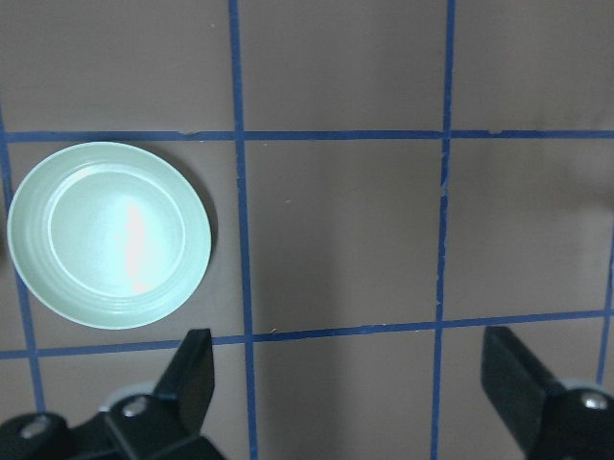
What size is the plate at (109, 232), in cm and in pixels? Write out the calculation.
Real size ≈ 19.9 cm
Opposite edges: (8, 235), (210, 235)
Apparent size = 210 − 8 = 202 px
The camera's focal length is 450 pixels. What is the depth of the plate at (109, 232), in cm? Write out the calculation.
Distance from the camera = focal length × real size ÷ apparent size = 450 × 19.9 ÷ 202 = 44.3 cm
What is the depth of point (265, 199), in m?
0.506
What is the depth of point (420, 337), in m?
0.567
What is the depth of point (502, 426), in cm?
61.3
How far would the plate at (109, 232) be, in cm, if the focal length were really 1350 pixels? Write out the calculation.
Distance from the camera = focal length × real size ÷ apparent size = 1350 × 19.9 ÷ 202 = 133.0 cm
